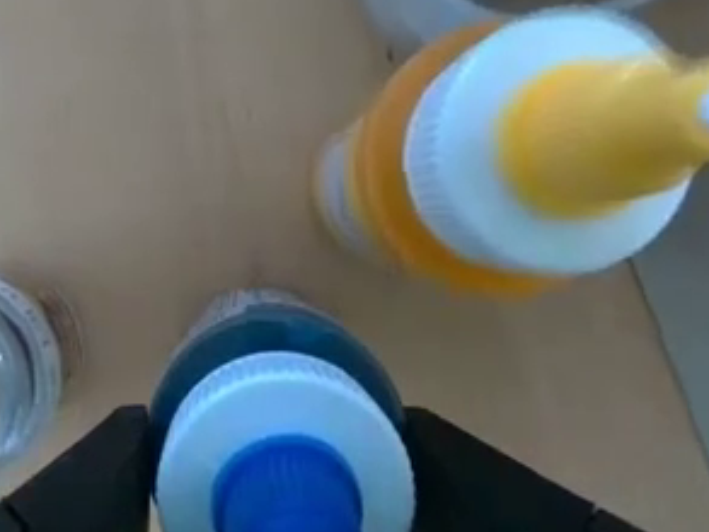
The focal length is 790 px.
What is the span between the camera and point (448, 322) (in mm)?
184

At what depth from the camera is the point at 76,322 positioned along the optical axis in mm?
170

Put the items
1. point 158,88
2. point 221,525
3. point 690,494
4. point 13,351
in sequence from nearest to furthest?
point 221,525 < point 13,351 < point 158,88 < point 690,494

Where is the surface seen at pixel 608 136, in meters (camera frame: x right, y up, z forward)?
(0.021, 0.011, 0.074)

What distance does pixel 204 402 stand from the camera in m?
0.081

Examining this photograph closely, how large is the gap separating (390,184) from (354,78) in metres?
0.085

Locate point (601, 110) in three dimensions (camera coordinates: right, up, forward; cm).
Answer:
(2.1, 1.4, 7.5)

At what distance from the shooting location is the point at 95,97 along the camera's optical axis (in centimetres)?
16.9

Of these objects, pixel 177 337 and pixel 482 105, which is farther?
pixel 177 337

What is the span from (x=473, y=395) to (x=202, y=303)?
6.5 centimetres

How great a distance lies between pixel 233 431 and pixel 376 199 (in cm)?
3.8

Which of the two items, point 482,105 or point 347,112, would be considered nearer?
point 482,105

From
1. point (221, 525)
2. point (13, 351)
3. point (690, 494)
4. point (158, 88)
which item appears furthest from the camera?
point (690, 494)

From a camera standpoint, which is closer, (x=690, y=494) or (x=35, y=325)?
(x=35, y=325)

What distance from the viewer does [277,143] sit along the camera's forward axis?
0.176 meters

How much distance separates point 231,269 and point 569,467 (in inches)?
3.54

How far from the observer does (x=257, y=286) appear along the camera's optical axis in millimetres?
176

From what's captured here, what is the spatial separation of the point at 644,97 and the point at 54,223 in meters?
0.133

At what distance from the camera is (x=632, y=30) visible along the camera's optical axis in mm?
85

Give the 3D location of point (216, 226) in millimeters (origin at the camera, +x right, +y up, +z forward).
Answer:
(-31, 9, 174)

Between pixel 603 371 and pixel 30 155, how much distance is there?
138 millimetres

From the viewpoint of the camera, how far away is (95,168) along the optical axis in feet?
0.556

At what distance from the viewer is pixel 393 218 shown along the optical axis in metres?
0.101
